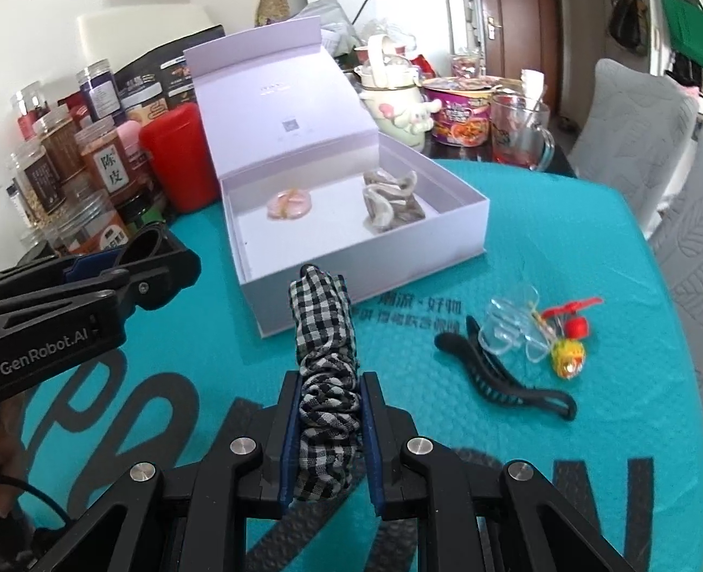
- Which of these two is further from the camera: the spot at pixel (365,323), the spot at pixel (296,36)?
- the spot at pixel (296,36)
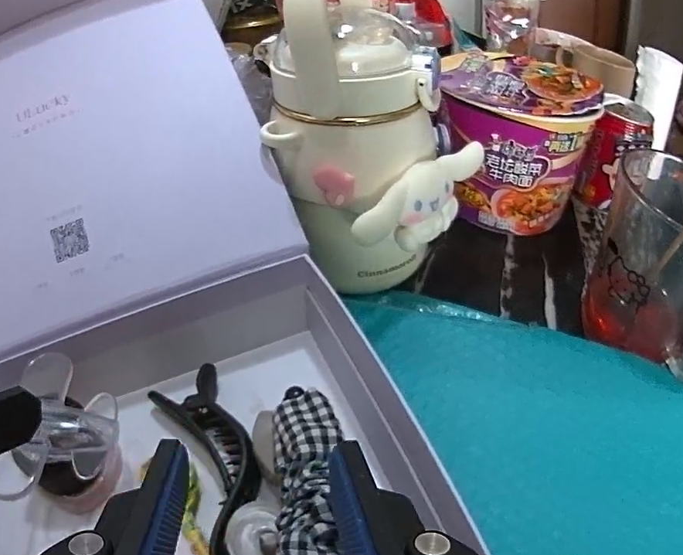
- Which of these two is further from the camera: the spot at pixel (601,46), the spot at pixel (341,198)?
- the spot at pixel (601,46)
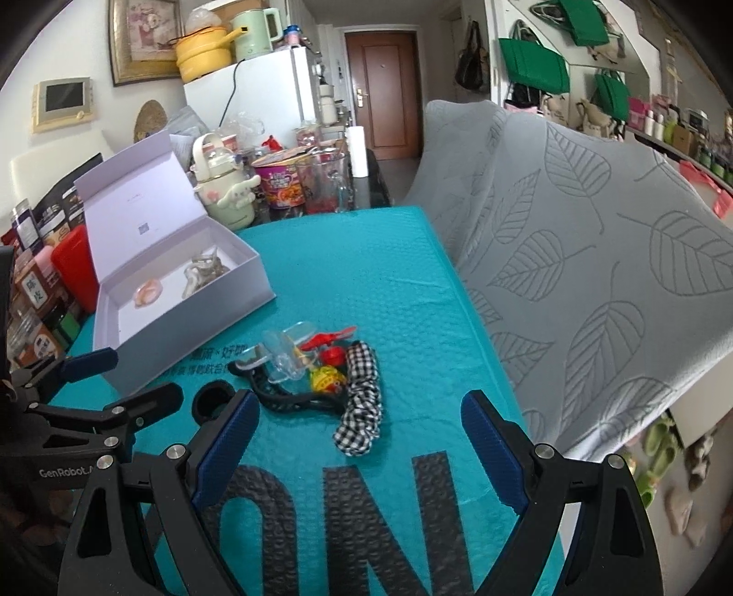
- Which of these two is further from the camera: the spot at pixel (339,319), the spot at pixel (300,364)?
- the spot at pixel (339,319)
